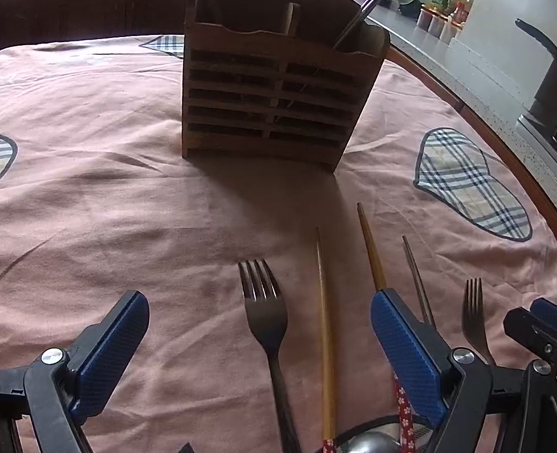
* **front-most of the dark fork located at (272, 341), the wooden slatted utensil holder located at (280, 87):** The dark fork
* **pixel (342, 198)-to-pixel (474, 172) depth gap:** 3.3 inches
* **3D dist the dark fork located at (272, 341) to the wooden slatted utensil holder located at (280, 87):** 6.8 inches
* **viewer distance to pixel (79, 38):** 35.6 inches
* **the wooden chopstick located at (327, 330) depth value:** 7.1 inches
